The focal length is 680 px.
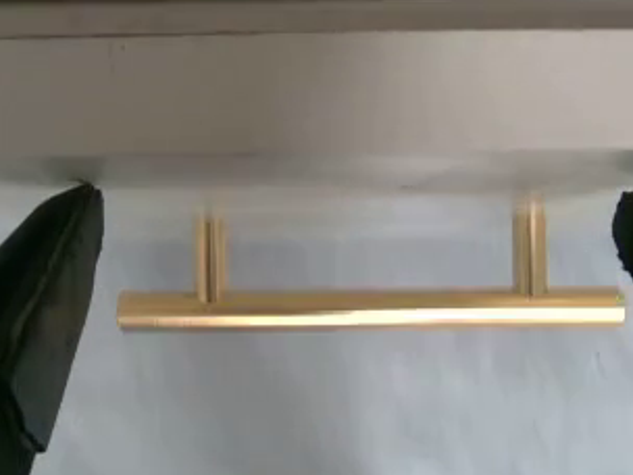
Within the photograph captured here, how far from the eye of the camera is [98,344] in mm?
658

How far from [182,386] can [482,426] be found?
28.2 centimetres

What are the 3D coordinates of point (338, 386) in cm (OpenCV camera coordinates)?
(1.8, 12.8, 58.1)

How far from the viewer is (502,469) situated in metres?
0.585

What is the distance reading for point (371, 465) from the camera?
601mm

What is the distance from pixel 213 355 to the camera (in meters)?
0.651

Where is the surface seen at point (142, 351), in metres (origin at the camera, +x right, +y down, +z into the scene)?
(-0.170, 0.111, 0.658)

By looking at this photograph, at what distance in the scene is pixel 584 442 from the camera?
1.850ft

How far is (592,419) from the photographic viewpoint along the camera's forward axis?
0.559 metres

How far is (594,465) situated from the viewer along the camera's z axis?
1.904 ft

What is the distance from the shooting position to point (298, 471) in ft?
2.068

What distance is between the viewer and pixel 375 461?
59.8 cm

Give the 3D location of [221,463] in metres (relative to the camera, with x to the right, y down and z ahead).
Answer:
(-0.091, 0.215, 0.644)
